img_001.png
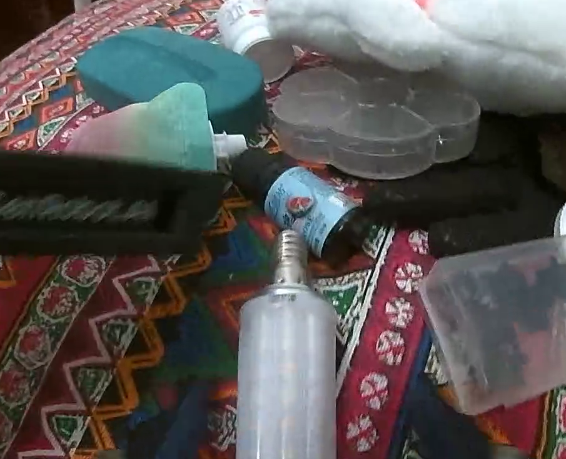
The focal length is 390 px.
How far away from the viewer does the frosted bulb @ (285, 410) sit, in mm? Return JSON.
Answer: {"value_mm": 98}
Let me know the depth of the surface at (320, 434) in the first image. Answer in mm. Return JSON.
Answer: {"value_mm": 96}
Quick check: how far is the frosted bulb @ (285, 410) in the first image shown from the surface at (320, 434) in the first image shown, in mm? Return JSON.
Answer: {"value_mm": 12}
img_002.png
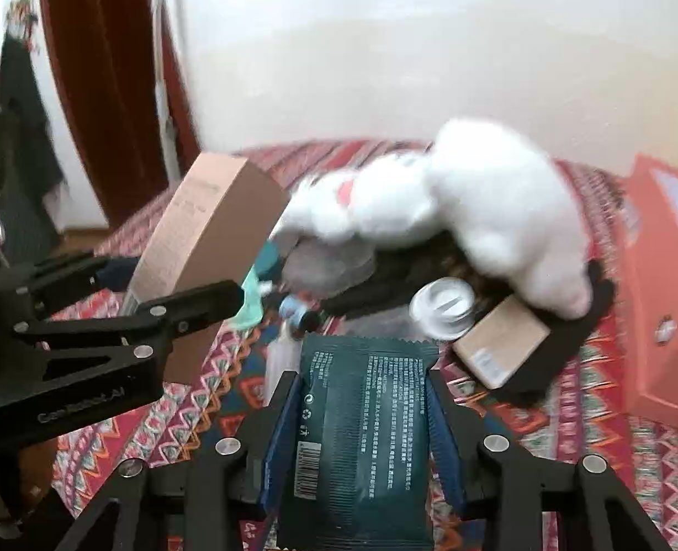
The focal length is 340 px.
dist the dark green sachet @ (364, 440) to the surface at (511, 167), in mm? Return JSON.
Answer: {"value_mm": 240}
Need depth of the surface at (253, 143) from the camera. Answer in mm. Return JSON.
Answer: {"value_mm": 943}
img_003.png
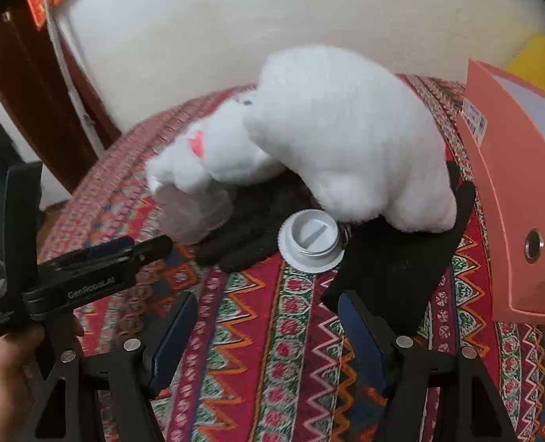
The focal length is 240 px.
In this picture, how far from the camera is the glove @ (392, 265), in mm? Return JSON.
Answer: {"value_mm": 184}
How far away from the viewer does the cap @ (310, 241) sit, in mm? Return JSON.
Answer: {"value_mm": 221}
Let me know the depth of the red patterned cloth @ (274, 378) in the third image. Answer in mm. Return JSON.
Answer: {"value_mm": 167}
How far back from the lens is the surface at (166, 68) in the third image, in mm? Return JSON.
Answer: {"value_mm": 609}
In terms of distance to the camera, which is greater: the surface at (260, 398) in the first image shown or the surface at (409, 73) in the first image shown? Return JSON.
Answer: {"value": "surface at (409, 73) in the first image shown"}
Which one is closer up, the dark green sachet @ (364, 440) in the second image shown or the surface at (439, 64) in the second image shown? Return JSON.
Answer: {"value": "dark green sachet @ (364, 440) in the second image shown"}
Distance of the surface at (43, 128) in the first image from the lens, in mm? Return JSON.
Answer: {"value_mm": 242}
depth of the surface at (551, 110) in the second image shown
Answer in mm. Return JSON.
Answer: {"value_mm": 563}
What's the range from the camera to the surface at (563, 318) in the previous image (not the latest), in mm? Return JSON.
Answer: {"value_mm": 278}
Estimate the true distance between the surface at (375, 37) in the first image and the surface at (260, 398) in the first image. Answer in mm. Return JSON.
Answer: {"value_mm": 159}
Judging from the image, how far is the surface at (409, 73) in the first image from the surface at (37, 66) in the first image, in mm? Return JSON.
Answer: {"value_mm": 389}
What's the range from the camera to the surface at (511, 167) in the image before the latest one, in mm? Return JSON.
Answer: {"value_mm": 242}
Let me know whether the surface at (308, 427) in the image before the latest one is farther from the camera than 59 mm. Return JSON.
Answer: {"value": true}
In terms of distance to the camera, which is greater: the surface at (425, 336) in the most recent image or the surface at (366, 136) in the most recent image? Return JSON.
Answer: {"value": "surface at (425, 336) in the most recent image"}
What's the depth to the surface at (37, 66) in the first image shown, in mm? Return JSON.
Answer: {"value_mm": 339}
